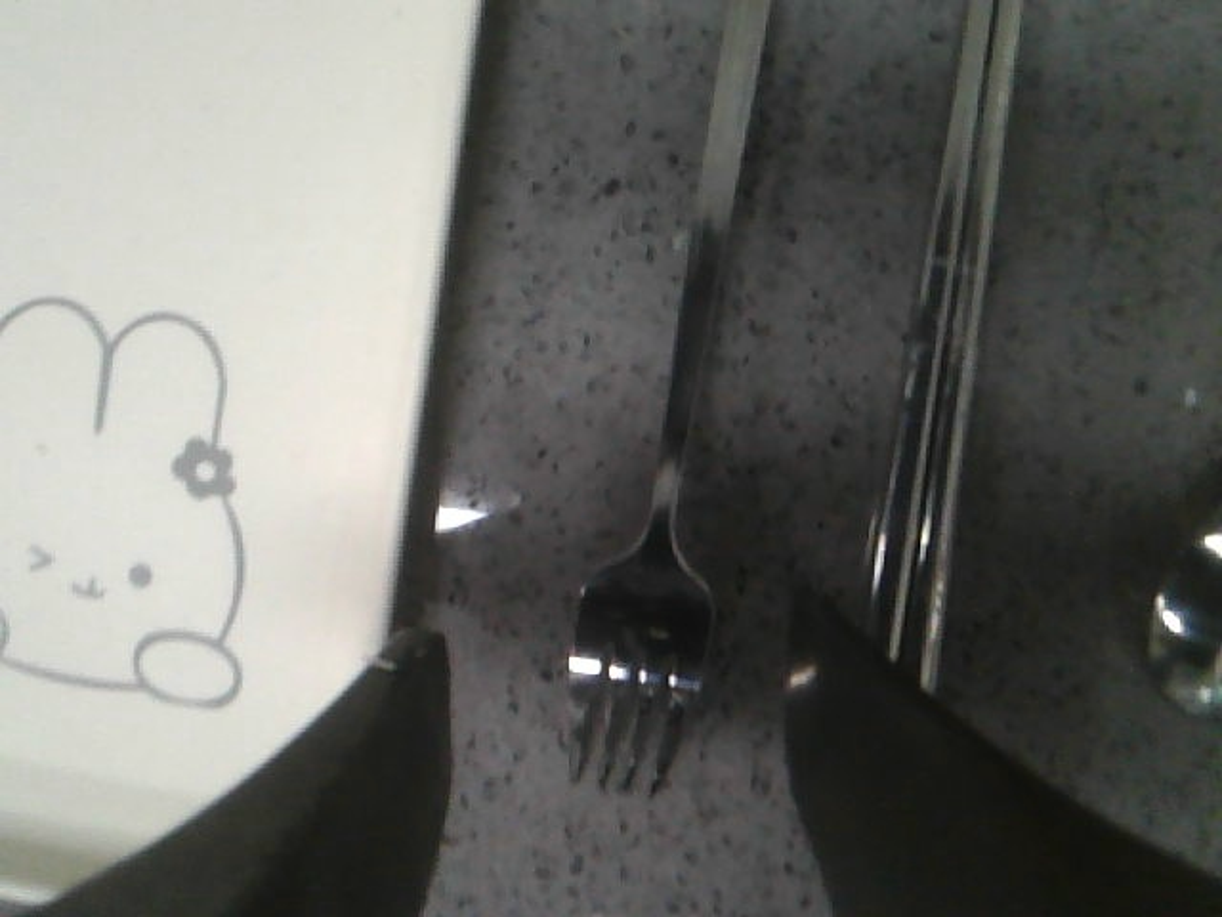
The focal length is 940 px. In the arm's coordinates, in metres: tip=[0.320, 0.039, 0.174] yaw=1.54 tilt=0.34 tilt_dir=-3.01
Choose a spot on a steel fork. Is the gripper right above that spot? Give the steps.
Steel fork: pixel (642, 635)
Where the gripper would land: (643, 598)
Error right in the picture ~ 0.000 m
Error up in the picture ~ -0.007 m
Picture right, in the arm's axes = (cos(yaw), sin(yaw)) = (cos(1.54), sin(1.54)) = (0.031, 1.000)
Picture up, in the arm's axes = (-sin(yaw), cos(yaw)) = (-1.000, 0.031)
Move = error right * picture right + error up * picture up = 0.000 * (0.031, 1.000) + (-0.007) * (-1.000, 0.031) = (0.007, 0.000) m
Goal = tip + move = (0.320, 0.039) + (0.007, 0.000) = (0.327, 0.039) m
Distance to move = sqrt(0.007**2 + 0.000**2) = 0.007 m
Lined up (within 0.02 m)? 0.007 < 0.02, so yes
